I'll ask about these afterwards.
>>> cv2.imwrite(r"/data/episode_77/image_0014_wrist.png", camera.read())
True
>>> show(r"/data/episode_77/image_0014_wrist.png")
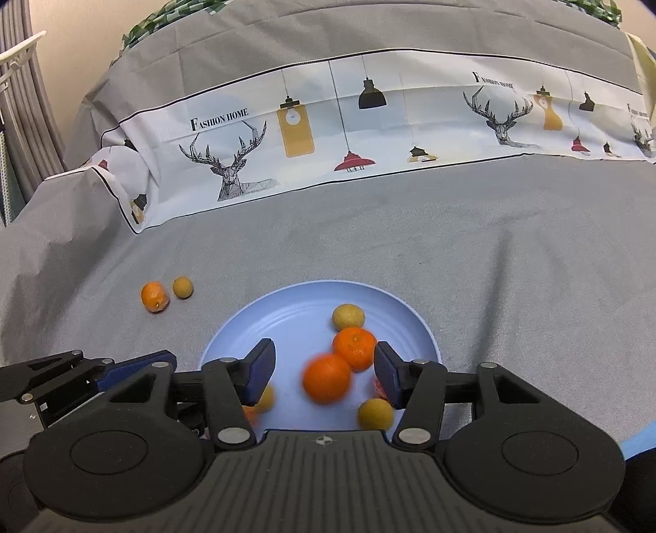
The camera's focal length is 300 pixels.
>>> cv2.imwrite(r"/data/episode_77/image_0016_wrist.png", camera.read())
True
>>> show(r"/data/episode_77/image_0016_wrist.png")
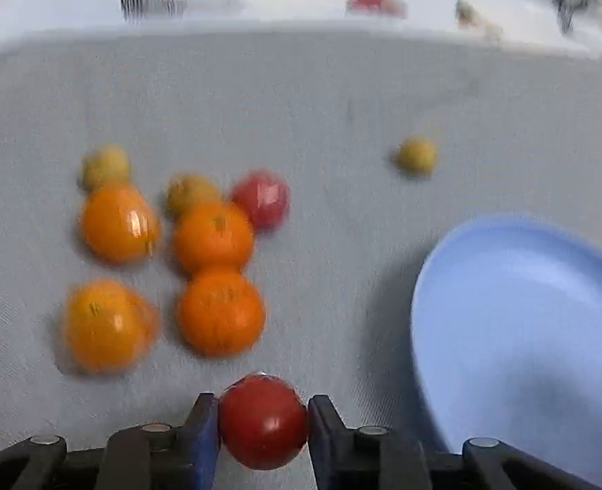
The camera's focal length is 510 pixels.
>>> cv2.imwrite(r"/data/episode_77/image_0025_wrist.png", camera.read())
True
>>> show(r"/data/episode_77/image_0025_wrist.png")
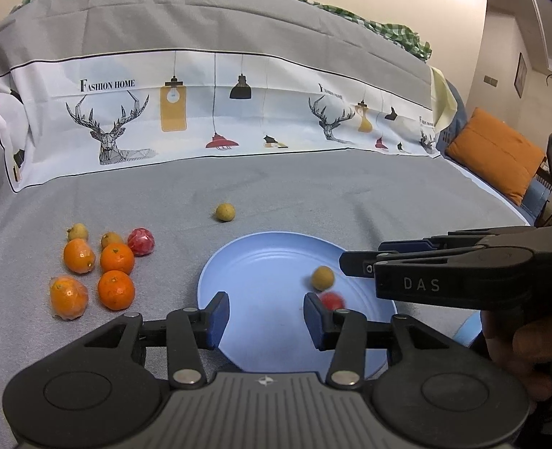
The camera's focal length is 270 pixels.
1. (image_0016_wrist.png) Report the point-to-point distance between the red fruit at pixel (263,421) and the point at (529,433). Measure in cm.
~15.5 centimeters
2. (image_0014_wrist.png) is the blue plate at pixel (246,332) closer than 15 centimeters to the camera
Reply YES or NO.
NO.
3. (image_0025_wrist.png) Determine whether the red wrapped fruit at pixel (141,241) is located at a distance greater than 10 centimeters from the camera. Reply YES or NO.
YES.
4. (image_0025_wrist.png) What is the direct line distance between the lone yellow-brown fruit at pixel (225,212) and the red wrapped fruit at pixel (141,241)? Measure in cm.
Approximately 12.7 centimeters.
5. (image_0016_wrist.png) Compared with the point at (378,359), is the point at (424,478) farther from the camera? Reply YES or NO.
NO.
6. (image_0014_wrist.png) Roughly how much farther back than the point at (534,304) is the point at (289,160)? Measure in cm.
Estimated 35.1 centimeters.
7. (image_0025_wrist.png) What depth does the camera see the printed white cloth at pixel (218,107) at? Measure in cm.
Approximately 60.0 centimeters.
